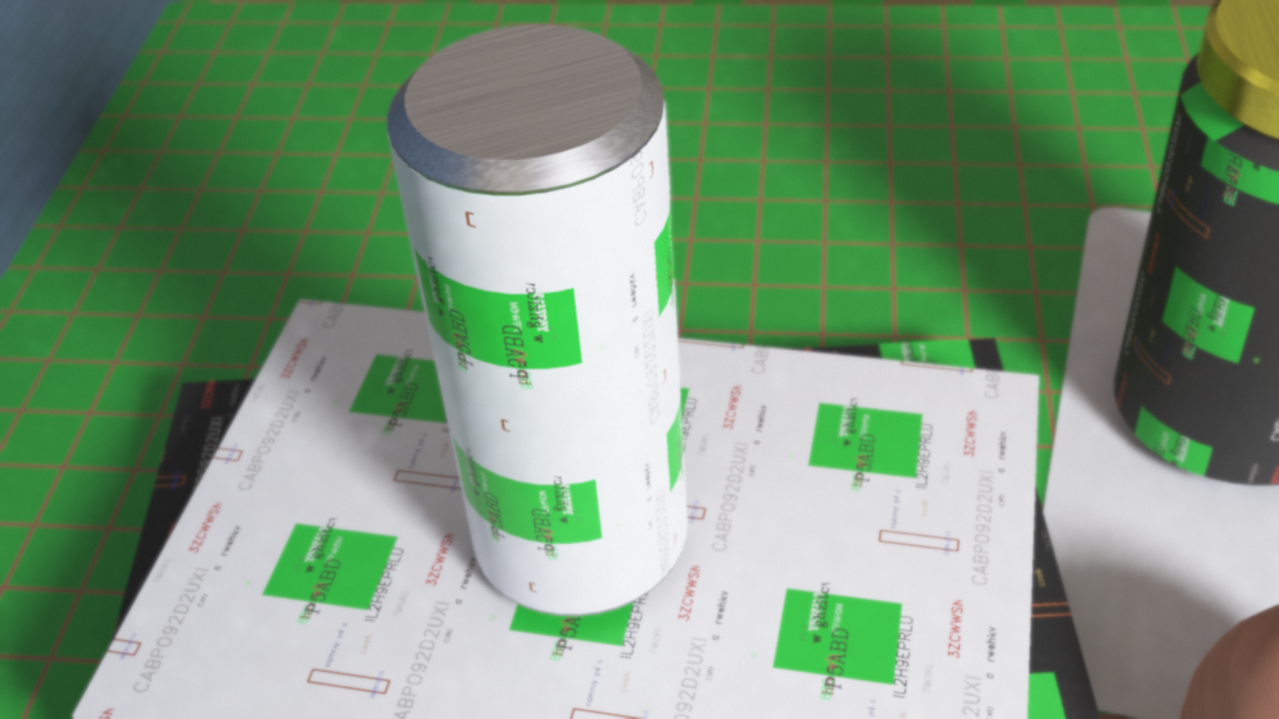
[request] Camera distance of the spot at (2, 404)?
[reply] The depth is 0.493 metres.
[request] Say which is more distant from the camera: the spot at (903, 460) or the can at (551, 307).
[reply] It would be the spot at (903, 460).
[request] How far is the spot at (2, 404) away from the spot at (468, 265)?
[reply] Just about 0.270 metres.
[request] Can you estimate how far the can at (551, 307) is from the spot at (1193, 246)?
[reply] It comes to 0.190 metres.
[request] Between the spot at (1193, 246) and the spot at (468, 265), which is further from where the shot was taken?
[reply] The spot at (1193, 246) is more distant.
